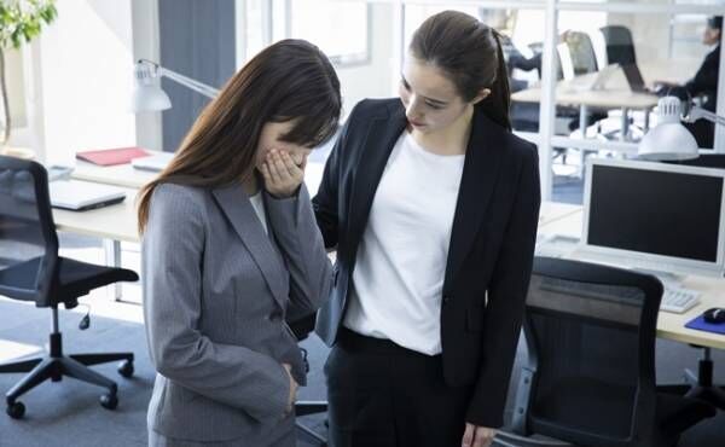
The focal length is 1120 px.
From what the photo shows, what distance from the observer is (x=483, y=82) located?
204 centimetres

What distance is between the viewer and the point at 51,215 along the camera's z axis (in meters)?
4.05

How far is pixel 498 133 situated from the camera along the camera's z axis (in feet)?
7.09

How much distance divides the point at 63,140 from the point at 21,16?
0.81m

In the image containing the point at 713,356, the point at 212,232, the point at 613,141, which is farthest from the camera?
the point at 613,141

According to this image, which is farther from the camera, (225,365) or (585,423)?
(585,423)

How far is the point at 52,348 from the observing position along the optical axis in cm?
435

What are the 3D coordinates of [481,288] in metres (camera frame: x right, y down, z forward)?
(0.23, 0.12, 2.14)

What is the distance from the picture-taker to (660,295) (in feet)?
9.63

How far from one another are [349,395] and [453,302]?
0.93 feet

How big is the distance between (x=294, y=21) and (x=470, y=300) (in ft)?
15.5

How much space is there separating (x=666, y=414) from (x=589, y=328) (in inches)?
13.2

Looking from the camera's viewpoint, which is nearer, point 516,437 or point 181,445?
point 181,445

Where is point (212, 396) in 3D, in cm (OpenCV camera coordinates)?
(-24, 28, 180)

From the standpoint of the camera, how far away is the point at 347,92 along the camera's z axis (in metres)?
6.62

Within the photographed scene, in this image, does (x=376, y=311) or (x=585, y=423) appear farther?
(x=585, y=423)

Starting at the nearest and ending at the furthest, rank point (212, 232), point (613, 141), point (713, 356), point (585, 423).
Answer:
point (212, 232)
point (585, 423)
point (713, 356)
point (613, 141)

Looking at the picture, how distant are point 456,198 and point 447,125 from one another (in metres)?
0.14

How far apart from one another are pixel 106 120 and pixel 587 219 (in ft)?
12.2

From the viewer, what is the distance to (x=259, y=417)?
186 cm

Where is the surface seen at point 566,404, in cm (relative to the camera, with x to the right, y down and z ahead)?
(59, 52, 325)

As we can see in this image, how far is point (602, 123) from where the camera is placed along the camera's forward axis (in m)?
5.83

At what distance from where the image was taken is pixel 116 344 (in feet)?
15.9
